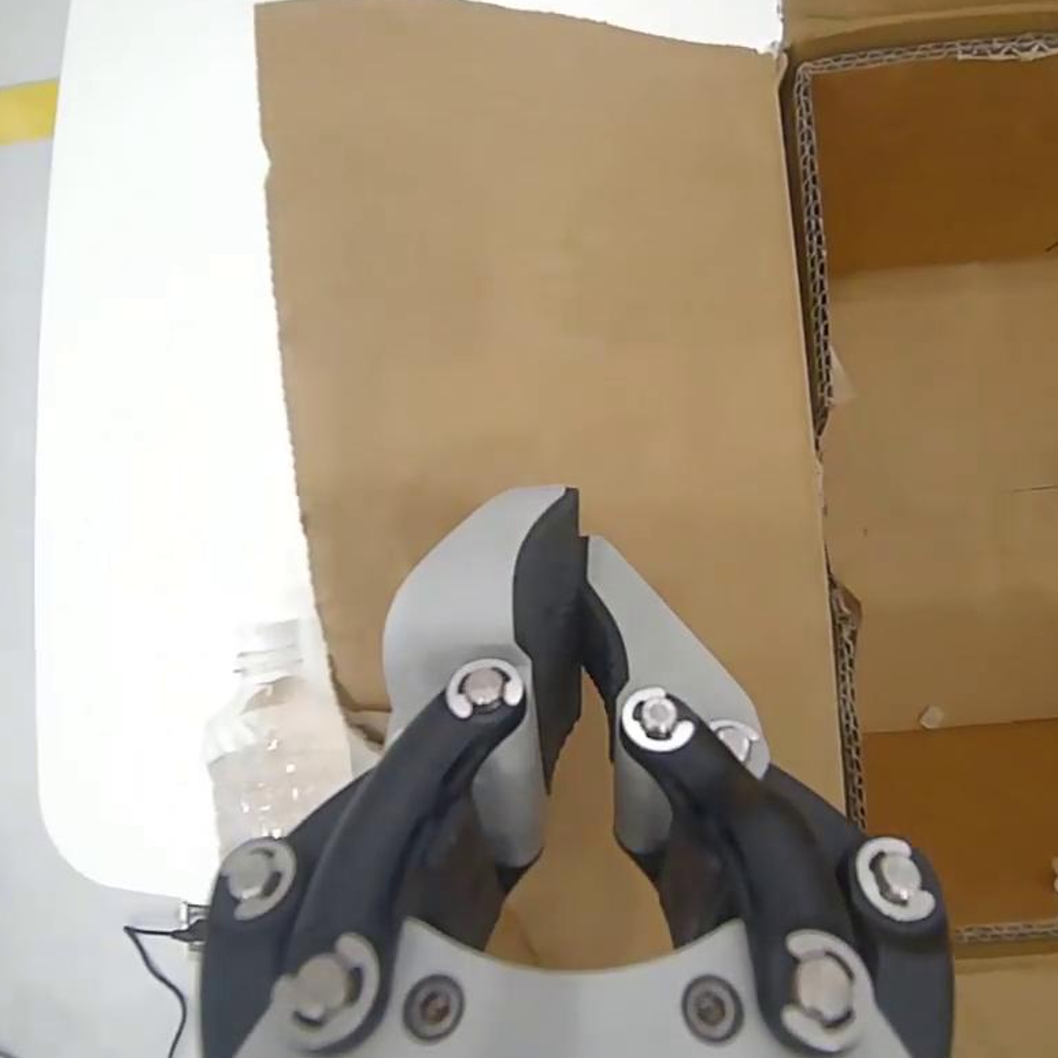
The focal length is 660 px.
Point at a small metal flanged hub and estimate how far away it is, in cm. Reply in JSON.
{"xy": [485, 683], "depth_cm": 8.9}
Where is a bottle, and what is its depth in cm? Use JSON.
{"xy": [278, 743], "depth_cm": 34.3}
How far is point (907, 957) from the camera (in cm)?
6.5
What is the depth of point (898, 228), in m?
0.263
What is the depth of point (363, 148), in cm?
15.9
